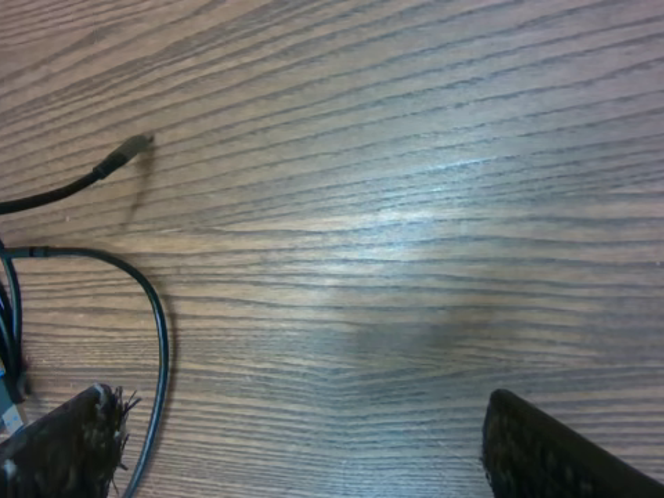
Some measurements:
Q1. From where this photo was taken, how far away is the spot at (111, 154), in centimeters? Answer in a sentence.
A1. The spot at (111, 154) is at a depth of 24.0 centimeters.

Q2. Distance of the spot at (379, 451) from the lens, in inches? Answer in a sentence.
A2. From where the picture was taken, the spot at (379, 451) is about 8.3 inches away.

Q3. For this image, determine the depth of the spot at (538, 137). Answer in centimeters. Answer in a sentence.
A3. The z-distance from the camera to the spot at (538, 137) is 19.4 centimeters.

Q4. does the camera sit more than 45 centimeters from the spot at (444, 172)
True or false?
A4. false

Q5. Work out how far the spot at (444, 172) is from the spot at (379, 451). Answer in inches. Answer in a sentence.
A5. Going straight from the spot at (444, 172) to the spot at (379, 451) covers 5.2 inches.

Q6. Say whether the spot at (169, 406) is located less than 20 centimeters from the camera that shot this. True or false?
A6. false

